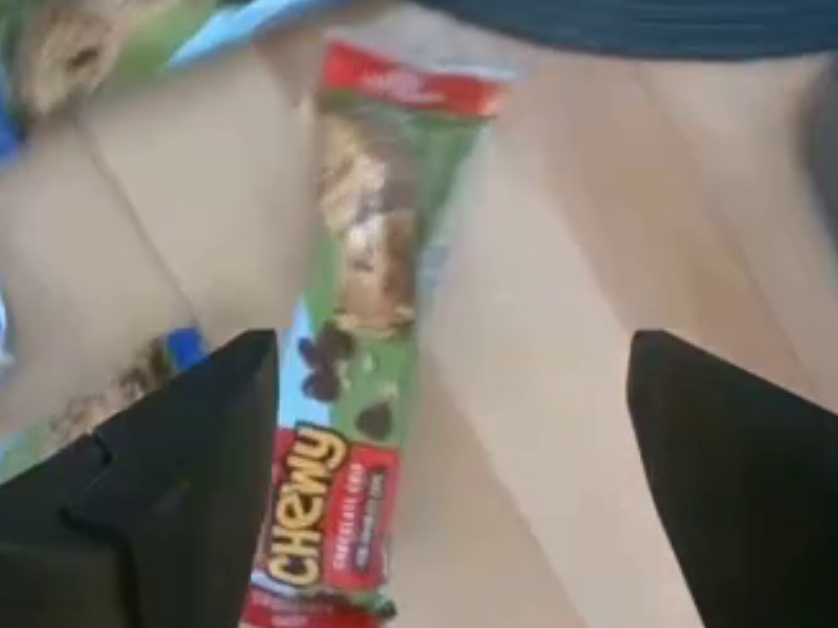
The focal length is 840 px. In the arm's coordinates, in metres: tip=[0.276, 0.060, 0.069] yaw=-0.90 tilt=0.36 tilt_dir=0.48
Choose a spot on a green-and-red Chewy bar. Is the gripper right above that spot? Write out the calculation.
Green-and-red Chewy bar: at (349, 344)
Spot straight below the gripper: (400, 304)
Error right in the image ≈ -0.011 m
Error up in the image ≈ -0.008 m
Image right, in the arm's axes = (cos(yaw), sin(yaw)) = (cos(-0.90), sin(-0.90)) = (0.622, -0.783)
Image up, in the arm's axes = (-sin(yaw), cos(yaw)) = (0.783, 0.622)
Move = error right × image right + error up × image up = -0.011 × (0.622, -0.783) + (-0.008) × (0.783, 0.622) = (-0.013, 0.004) m
Target = tip + move = (0.276, 0.060) + (-0.013, 0.004) = (0.263, 0.064) m
Distance to move = √((-0.013)² + 0.004²) = 0.014 m
Lined up (within 0.02 m)? 0.014 < 0.02, so yes
